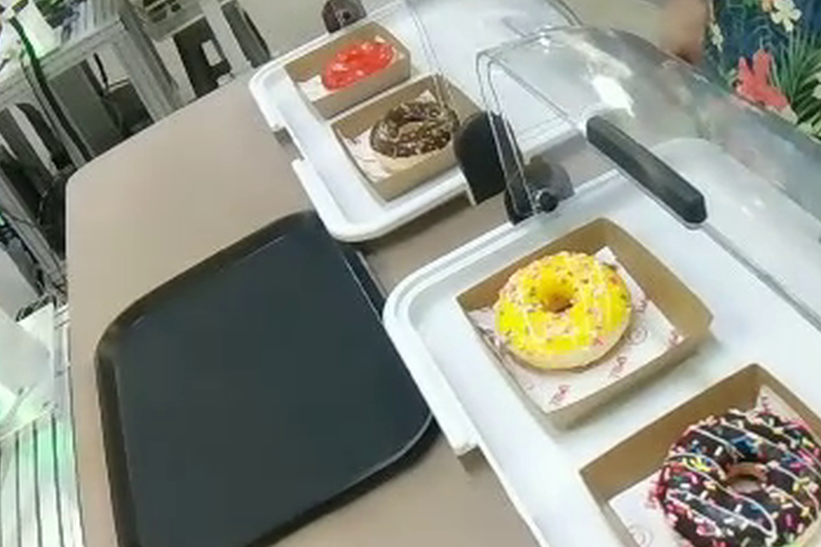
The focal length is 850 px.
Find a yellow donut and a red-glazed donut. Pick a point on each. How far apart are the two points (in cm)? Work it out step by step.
Yellow donut: pixel (566, 306), depth ≈ 58.7 cm
Red-glazed donut: pixel (362, 59), depth ≈ 94.6 cm
Gap across the image ≈ 35.0 cm
Depth gap = 94.6 - 58.7 = 35.9 cm
Straight-line distance = sqrt(gap across the image^2 + depth gap^2) = sqrt(35.0^2 + 35.9^2) = 50.1 cm
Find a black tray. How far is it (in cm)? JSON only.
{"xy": [259, 397], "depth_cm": 64.9}
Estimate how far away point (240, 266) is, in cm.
78.3
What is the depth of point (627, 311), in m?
0.557
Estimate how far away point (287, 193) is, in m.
0.846
